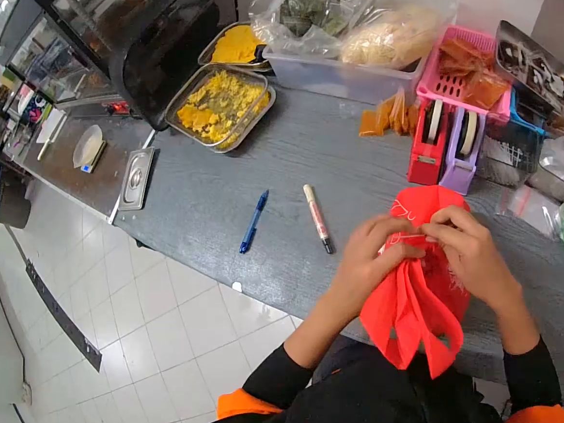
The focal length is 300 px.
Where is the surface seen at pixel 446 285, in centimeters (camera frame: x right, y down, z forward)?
(19.3, 8.7, 30.7)

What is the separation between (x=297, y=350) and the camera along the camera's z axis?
323 mm

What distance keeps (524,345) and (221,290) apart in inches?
54.59

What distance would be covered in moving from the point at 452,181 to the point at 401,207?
0.140 m

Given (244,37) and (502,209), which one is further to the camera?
(244,37)

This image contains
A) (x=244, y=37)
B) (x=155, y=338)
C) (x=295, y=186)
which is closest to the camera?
(x=295, y=186)

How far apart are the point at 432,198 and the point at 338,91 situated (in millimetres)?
372

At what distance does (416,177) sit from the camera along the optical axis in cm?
51.1

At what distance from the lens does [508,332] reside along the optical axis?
231 millimetres

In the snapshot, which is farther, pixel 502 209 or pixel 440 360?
pixel 502 209

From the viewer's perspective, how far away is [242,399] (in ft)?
1.049

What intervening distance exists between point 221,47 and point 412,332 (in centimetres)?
90.8

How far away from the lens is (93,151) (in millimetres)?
901

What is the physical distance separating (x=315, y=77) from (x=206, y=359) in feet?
4.525

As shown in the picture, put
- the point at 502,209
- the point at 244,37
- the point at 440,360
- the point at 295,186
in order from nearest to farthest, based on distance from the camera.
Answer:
the point at 440,360
the point at 502,209
the point at 295,186
the point at 244,37

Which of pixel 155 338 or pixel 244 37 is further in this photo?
pixel 155 338

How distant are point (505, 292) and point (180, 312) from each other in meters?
1.563

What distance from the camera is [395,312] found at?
0.796 ft

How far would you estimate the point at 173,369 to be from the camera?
1.428m

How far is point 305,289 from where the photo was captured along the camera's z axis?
1.764ft

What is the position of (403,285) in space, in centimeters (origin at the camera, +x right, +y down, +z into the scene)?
(11.1, 6.9, 25.4)

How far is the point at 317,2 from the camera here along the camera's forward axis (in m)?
0.534

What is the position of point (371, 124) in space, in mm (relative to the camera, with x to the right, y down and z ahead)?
(181, -187, 591)
